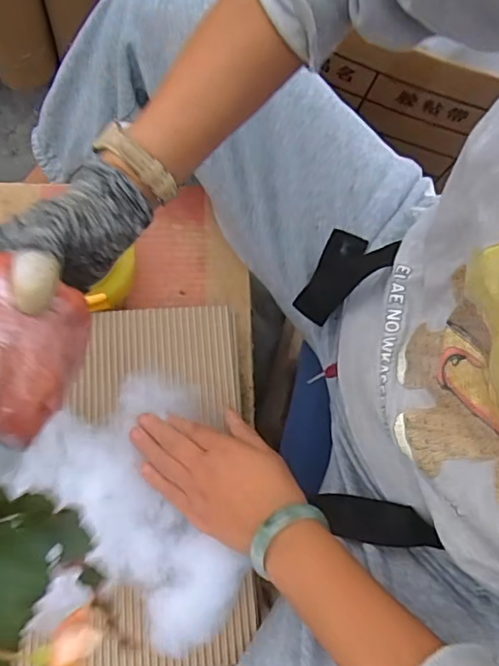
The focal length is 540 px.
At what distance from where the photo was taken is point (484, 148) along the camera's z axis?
0.233 meters

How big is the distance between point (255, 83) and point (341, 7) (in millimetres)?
58

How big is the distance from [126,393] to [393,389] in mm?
215

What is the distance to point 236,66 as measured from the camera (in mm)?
304

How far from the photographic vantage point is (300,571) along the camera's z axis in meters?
0.349

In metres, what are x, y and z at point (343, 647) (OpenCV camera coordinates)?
(0.049, 0.173, 0.309)

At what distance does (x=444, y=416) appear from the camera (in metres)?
0.318

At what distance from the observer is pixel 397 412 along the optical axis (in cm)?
33.7

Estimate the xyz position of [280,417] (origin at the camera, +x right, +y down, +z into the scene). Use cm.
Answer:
(3.7, 11.4, 74.4)

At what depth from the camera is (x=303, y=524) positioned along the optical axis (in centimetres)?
37.3

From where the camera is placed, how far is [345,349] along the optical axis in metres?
0.413

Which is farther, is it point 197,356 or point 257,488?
point 197,356

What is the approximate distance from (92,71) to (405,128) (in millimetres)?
376

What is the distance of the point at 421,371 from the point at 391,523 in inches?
4.68

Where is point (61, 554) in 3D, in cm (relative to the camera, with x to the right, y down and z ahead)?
(-8.8, 10.2, 24.0)

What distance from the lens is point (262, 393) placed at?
0.748 metres

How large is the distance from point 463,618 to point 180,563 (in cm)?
18.9

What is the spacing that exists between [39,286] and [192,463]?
194mm

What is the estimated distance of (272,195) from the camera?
0.482 metres

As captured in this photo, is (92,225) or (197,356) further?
(197,356)

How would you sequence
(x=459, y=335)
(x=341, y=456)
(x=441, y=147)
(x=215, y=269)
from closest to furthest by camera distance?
(x=459, y=335) → (x=341, y=456) → (x=215, y=269) → (x=441, y=147)

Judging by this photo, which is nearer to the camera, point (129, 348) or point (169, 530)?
point (169, 530)

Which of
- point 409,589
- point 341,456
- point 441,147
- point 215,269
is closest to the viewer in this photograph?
point 409,589
